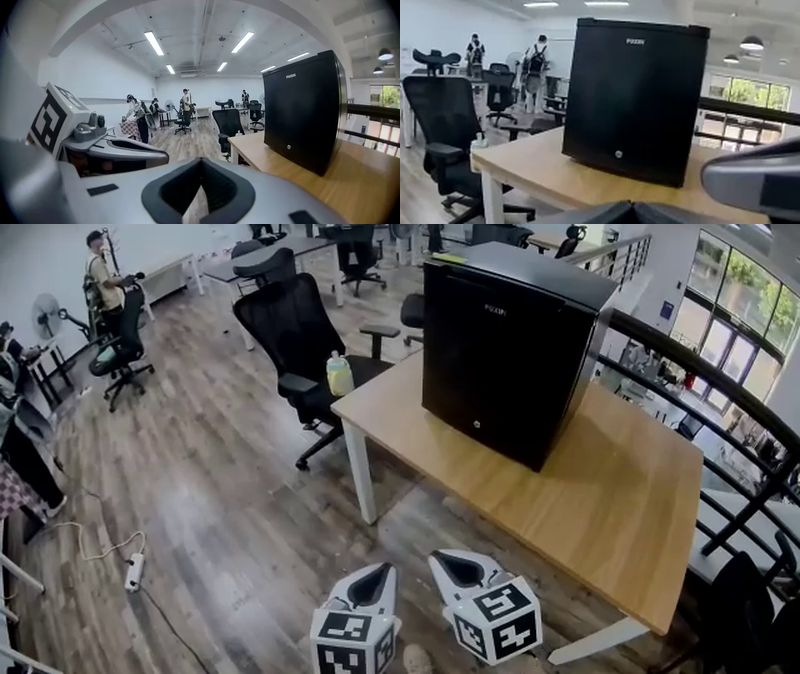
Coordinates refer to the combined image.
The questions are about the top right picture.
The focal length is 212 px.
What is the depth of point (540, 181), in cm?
54.5
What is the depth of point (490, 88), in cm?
293.0
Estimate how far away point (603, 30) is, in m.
0.644
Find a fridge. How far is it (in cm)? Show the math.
Pixel: (634, 95)
Edges: (570, 90), (698, 108)
Apparent size = √((698 − 570)² + (108 − 90)²) = 129 px
True size ≈ 40.7 cm
Depth = focal length × true size ÷ apparent size = 212 × 40.7 ÷ 129 = 66.9 cm
